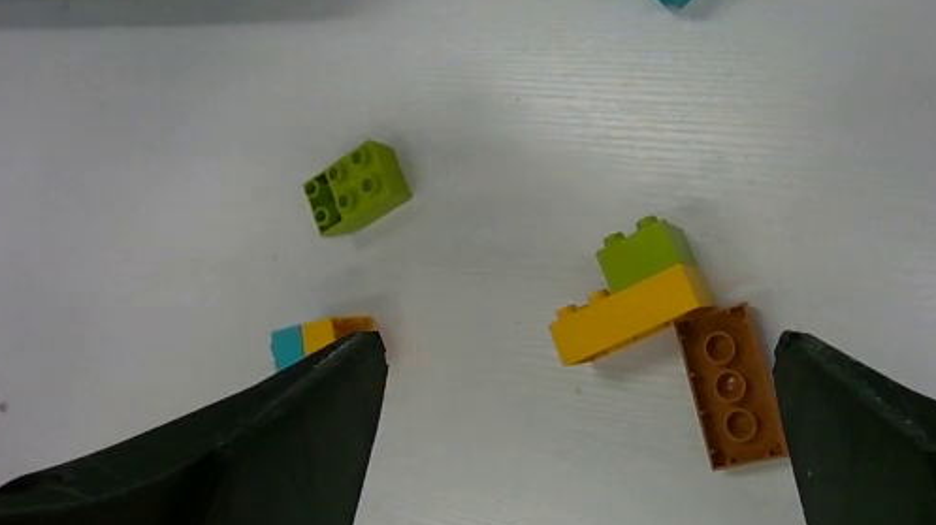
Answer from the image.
Is the yellow-orange lego seen at <616, 320> leftward or rightward of the gripper? Tell me briefly.
Right, that's it.
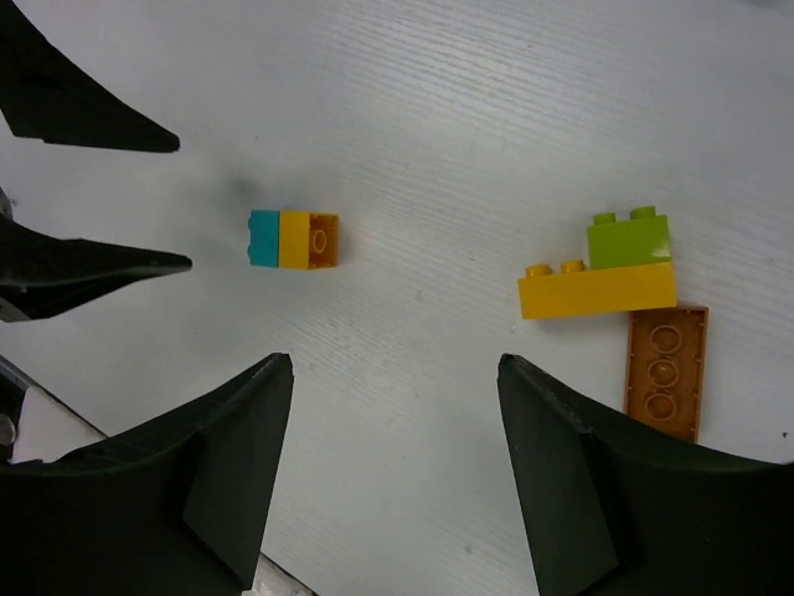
Is the yellow-orange lego seen at <572, 292> leftward or rightward of the gripper? Tell me briefly.
Right, that's it.
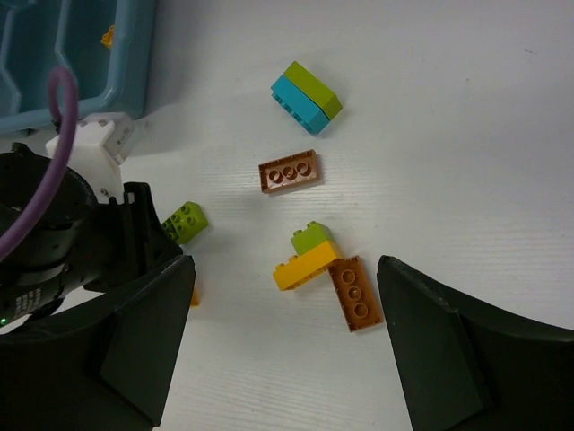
Is the yellow-orange lego seen at <301, 268> leftward or rightward of the gripper? Tell me briefly.
Right, that's it.
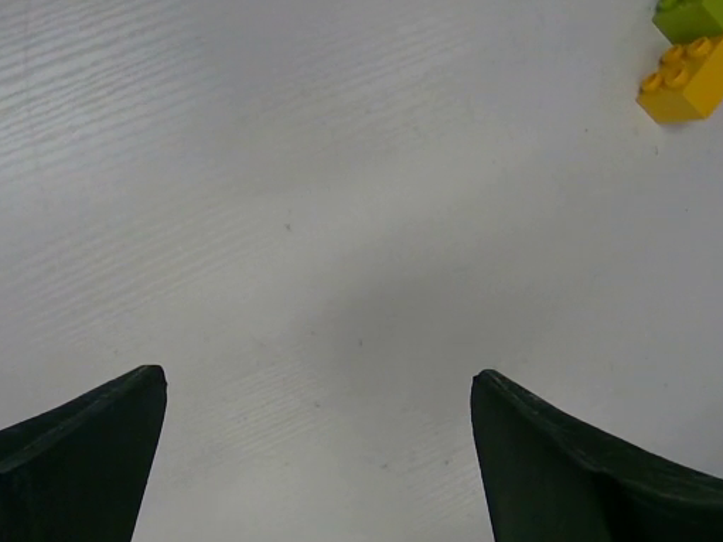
Is the lime green brick leftward or rightward of the gripper? Tell me briefly.
Right, that's it.
